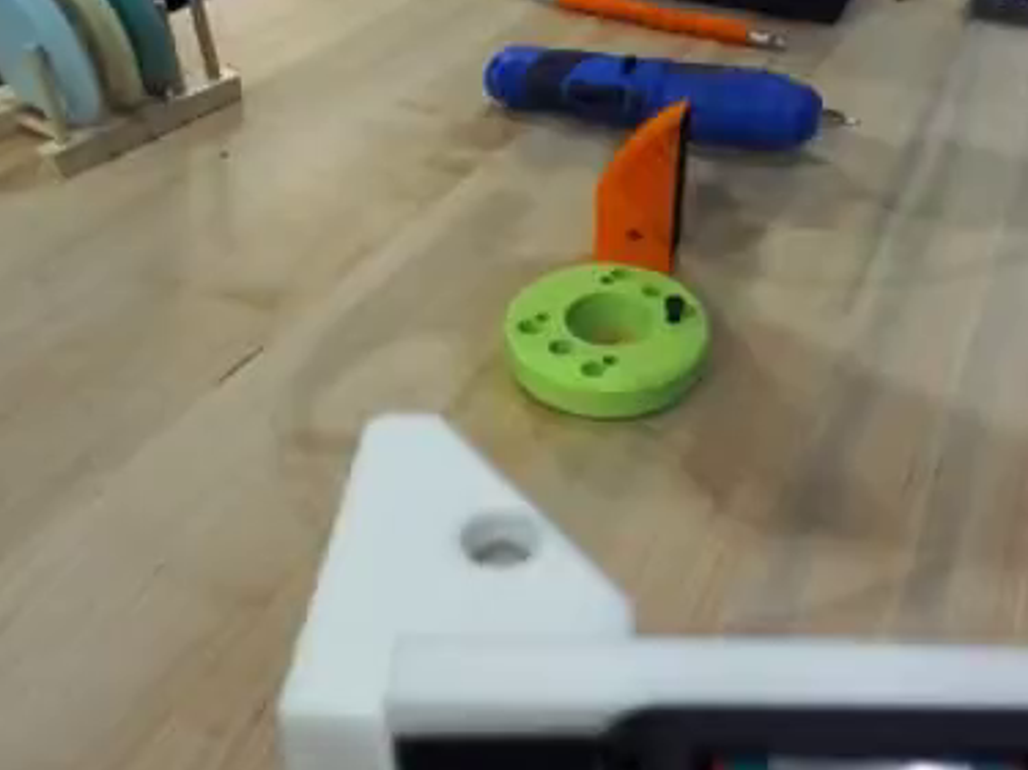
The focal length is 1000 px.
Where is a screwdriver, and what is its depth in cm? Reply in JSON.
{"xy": [760, 113], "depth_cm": 57.5}
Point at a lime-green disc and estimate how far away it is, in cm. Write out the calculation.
Pixel: (609, 324)
Edges: (505, 341), (705, 341)
Size in the image = 705 − 505 = 200 px
True size ≈ 8.4 cm
Distance = focal length × true size ÷ size in the image = 1000 × 8.4 ÷ 200 = 42.0 cm
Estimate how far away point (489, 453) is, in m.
0.390
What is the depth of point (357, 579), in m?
0.135
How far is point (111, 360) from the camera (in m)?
0.426
